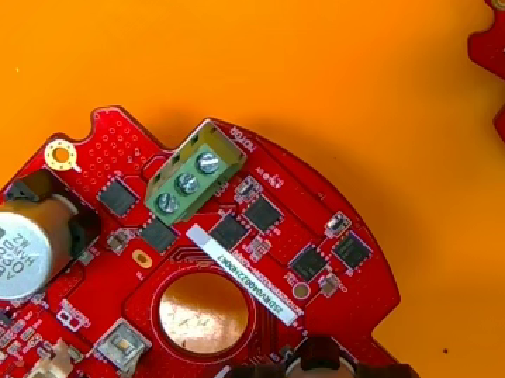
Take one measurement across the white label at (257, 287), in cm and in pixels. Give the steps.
Real span ≈ 2.8 cm
Endpoints: (188, 229), (295, 319)
Apparent span = √((295 - 188)² + (319 - 229)²) = 140 px
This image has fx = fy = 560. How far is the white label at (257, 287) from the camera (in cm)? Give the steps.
Depth = focal length × real span / apparent span = 560 × 2.8 / 140 = 11.2 cm
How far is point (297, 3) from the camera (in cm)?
11.7
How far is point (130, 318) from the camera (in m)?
0.108
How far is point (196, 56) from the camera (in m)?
0.121
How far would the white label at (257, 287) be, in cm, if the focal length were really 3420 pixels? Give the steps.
Depth = focal length × real span / apparent span = 3420 × 2.8 / 140 = 68.4 cm
